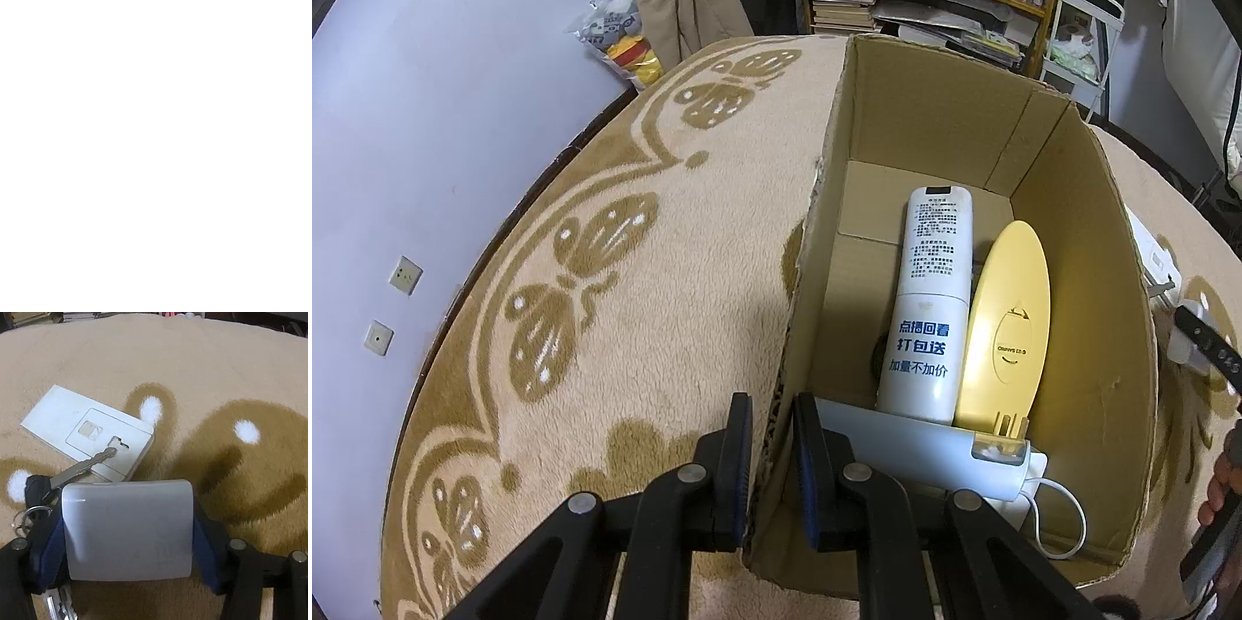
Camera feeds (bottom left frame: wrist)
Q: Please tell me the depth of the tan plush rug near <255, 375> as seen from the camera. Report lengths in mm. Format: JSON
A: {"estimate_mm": 185}
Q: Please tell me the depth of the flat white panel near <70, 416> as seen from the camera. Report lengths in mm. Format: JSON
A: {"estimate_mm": 170}
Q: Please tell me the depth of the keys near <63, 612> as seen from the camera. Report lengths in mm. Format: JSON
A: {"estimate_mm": 106}
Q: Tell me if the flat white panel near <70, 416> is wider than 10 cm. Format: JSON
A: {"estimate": false}
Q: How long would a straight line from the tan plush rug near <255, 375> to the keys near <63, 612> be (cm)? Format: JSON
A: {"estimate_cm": 24.9}
